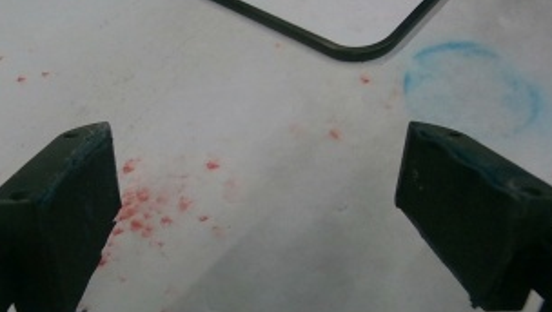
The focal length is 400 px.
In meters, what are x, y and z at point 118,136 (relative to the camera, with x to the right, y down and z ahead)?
(-0.064, -0.008, 0.155)

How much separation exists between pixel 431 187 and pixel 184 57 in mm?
124

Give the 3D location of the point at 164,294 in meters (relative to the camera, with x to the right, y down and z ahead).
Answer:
(-0.035, 0.044, 0.119)

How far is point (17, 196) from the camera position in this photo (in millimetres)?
67

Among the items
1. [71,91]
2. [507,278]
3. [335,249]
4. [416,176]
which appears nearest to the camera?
[507,278]

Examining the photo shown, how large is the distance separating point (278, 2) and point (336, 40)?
0.123ft

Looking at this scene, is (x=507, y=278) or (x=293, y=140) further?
(x=293, y=140)

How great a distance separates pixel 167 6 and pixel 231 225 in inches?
4.98

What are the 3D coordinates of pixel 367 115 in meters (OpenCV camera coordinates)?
(0.034, -0.015, 0.152)

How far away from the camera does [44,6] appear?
0.689 ft

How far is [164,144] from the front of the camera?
0.497ft

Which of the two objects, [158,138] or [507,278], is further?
[158,138]

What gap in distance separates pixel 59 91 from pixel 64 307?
0.130 metres

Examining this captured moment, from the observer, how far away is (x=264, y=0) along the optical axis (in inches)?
7.40

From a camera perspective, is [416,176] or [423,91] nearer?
[416,176]

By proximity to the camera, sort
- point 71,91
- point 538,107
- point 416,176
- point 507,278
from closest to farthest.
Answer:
point 507,278
point 416,176
point 538,107
point 71,91

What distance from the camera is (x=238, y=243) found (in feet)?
0.418

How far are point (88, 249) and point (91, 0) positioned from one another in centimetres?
17.3

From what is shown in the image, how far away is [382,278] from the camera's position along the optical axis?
4.67 inches

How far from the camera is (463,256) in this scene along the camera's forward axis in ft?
0.285

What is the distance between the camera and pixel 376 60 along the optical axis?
0.545 ft

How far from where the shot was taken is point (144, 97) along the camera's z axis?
16.6cm

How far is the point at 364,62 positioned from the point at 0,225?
0.141 meters
